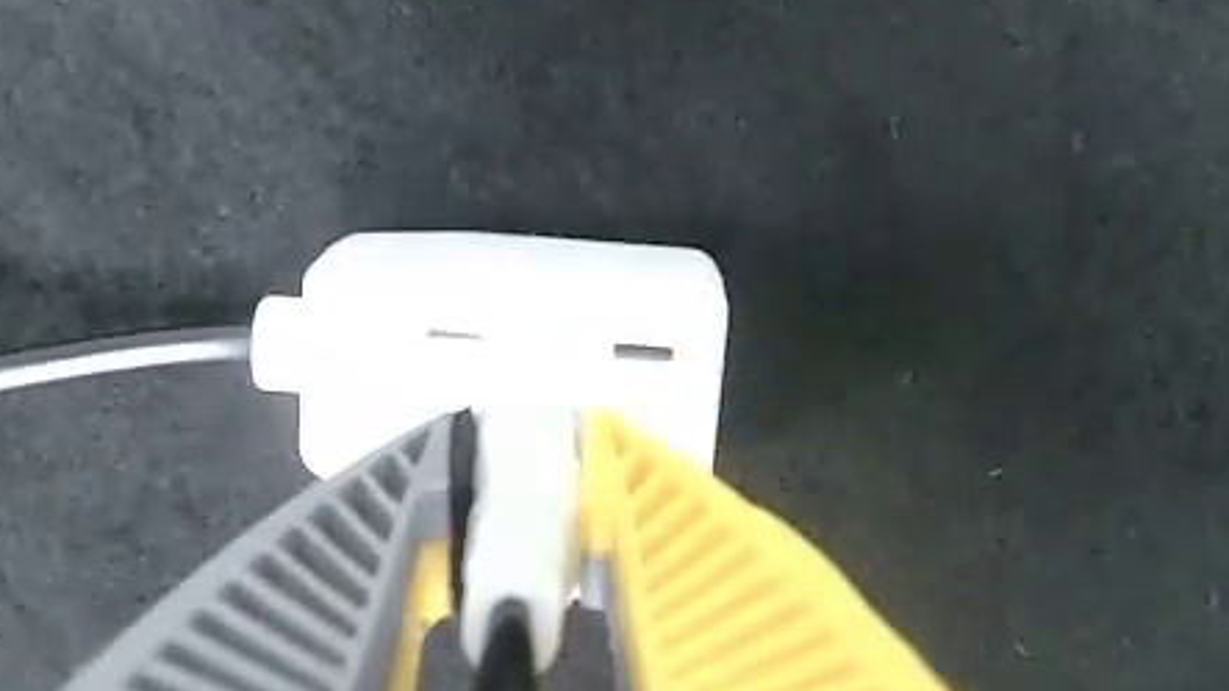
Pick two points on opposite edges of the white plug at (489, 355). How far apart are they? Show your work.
True size ≈ 5.7 cm
Opposite edges: (251, 355), (722, 355)
Size in pixels = 722 − 251 = 471 px
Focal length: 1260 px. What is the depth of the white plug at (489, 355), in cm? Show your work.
Depth = focal length × true size / size in pixels = 1260 × 5.7 / 471 = 15.2 cm
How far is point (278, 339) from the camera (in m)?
0.153
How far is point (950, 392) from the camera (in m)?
0.160
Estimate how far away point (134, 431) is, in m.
0.167
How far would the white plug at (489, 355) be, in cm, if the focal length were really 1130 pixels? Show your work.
Depth = focal length × true size / size in pixels = 1130 × 5.7 / 471 = 13.7 cm
